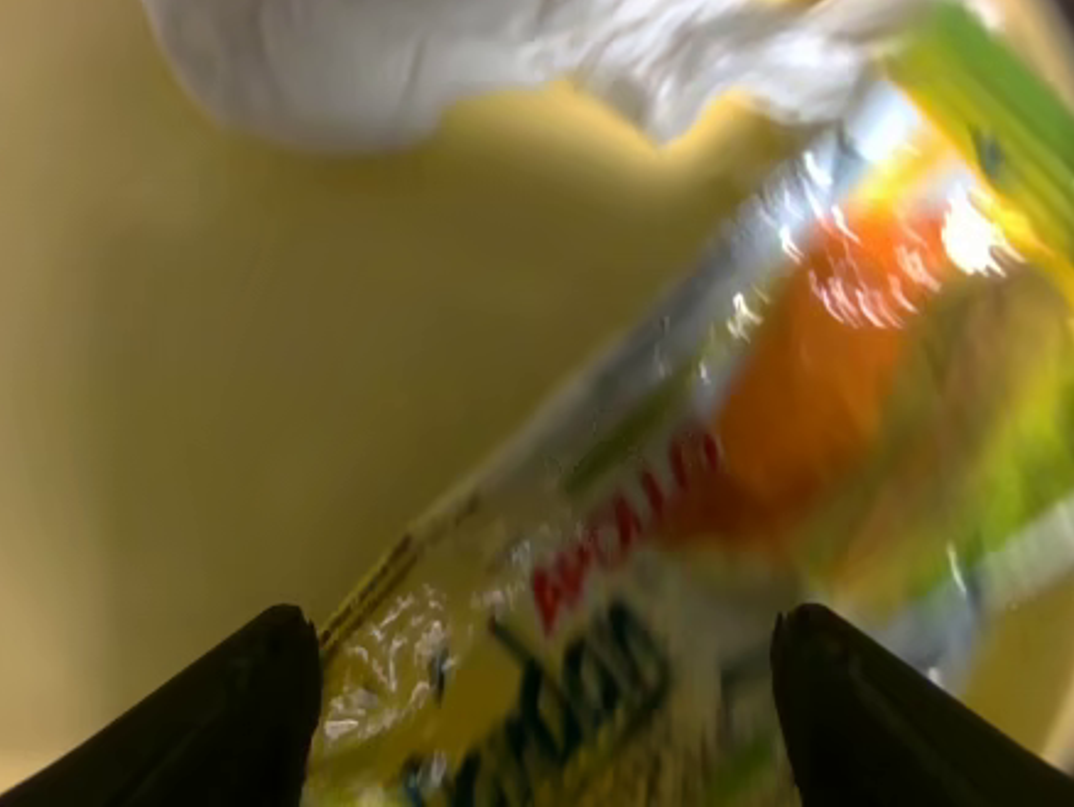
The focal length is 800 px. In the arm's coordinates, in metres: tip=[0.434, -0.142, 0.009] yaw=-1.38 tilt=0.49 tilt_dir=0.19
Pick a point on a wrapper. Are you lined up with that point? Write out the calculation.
Wrapper: at (575, 614)
Where the gripper would land: (532, 649)
Gap right in the picture ≈ 0.005 m
Gap up in the picture ≈ 0.004 m
Picture right, in the arm's axes = (cos(yaw), sin(yaw)) = (cos(-1.38), sin(-1.38)) = (0.190, -0.982)
Picture up, in the arm's axes = (-sin(yaw), cos(yaw)) = (0.982, 0.190)
Move = gap right × picture right + gap up × picture up = 0.005 × (0.190, -0.982) + 0.004 × (0.982, 0.190) = (0.005, -0.004) m
New position = tip + move = (0.434, -0.142) + (0.005, -0.004) = (0.439, -0.146) m
Distance to move = √(0.005² + (-0.004)²) = 0.006 m
Lined up (within 0.02 m)? 0.006 < 0.02, so yes
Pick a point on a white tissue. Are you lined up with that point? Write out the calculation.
White tissue: at (383, 50)
Where the gripper would land: (532, 649)
Gap right in the picture ≈ -0.020 m
Gap up in the picture ≈ 0.073 m
Picture right, in the arm's axes = (cos(yaw), sin(yaw)) = (cos(-1.38), sin(-1.38)) = (0.190, -0.982)
Picture up, in the arm's axes = (-sin(yaw), cos(yaw)) = (0.982, 0.190)
Move = gap right × picture right + gap up × picture up = -0.020 × (0.190, -0.982) + 0.073 × (0.982, 0.190) = (0.068, 0.034) m
New position = tip + move = (0.434, -0.142) + (0.068, 0.034) = (0.502, -0.108) m
Distance to move = √(0.068² + 0.034²) = 0.076 m
Lined up (within 0.02 m)? 0.076 ≥ 0.02, so no
